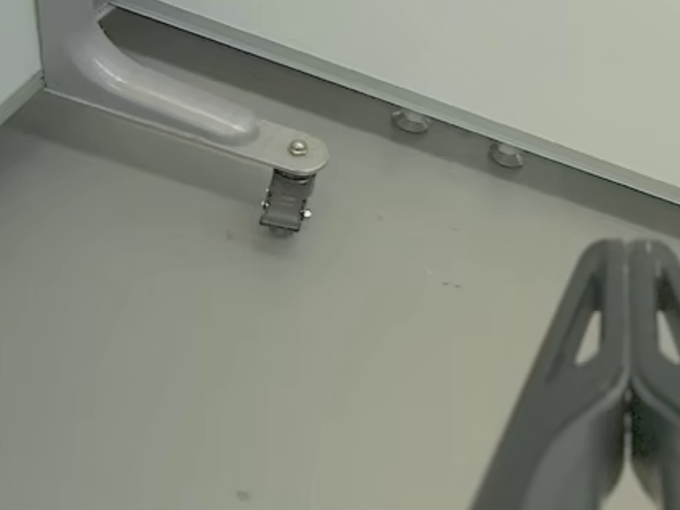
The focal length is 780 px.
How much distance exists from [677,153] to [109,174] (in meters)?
0.47

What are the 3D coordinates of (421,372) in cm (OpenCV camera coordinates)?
(5.8, 8.7, 59.2)

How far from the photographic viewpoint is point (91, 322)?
577 millimetres

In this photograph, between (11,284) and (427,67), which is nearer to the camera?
(11,284)

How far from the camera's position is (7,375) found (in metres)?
0.54

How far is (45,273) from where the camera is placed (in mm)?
596

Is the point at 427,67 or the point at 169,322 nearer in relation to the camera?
the point at 169,322

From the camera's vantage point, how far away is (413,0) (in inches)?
26.89

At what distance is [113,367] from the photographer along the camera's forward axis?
0.56 m

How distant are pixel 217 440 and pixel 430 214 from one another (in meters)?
0.27

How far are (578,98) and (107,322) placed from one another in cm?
41.4

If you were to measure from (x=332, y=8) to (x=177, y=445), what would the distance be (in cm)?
38.6

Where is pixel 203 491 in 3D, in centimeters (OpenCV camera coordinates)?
(-7.8, 14.1, 51.0)

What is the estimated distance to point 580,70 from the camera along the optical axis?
672 millimetres

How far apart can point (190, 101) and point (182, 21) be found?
0.14 m

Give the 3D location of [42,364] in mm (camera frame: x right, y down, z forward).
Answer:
(-173, 67, 551)

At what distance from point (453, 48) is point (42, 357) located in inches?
15.49

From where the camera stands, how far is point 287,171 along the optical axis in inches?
25.31

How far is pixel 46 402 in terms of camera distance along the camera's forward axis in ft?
1.76

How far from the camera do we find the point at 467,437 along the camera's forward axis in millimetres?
559
